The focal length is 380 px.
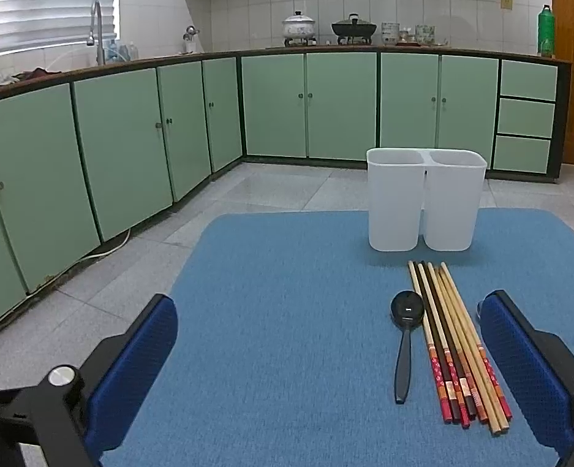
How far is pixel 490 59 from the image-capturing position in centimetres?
171.3

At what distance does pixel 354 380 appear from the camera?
300 mm

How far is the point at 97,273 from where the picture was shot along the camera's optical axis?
4.553ft

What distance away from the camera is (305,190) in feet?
6.758

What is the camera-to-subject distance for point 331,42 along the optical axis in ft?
8.058

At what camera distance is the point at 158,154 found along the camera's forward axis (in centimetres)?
170.0

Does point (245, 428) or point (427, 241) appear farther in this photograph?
point (427, 241)

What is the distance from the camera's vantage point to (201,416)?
0.273 metres

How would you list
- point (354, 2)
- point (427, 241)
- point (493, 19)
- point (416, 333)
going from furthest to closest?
point (354, 2) > point (493, 19) > point (427, 241) > point (416, 333)

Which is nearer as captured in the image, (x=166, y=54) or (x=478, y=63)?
(x=478, y=63)

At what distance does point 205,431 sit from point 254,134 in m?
2.374

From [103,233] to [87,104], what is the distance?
534 mm

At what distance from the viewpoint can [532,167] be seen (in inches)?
74.68

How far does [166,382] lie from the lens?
304 mm

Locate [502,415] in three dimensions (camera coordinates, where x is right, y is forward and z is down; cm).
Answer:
(15.9, 23.1, 14.8)

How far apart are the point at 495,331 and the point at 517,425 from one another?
0.710ft

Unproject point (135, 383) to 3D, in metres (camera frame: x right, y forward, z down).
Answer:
(-0.039, 0.086, 0.039)

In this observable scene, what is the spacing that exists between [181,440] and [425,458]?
17.9 centimetres

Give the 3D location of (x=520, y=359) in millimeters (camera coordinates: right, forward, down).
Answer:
(57, 78, 34)

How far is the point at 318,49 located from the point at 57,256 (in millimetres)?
1806

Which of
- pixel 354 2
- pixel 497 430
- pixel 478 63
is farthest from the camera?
pixel 354 2

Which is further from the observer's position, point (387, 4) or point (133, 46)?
point (387, 4)

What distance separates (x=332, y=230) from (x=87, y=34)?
1959 mm
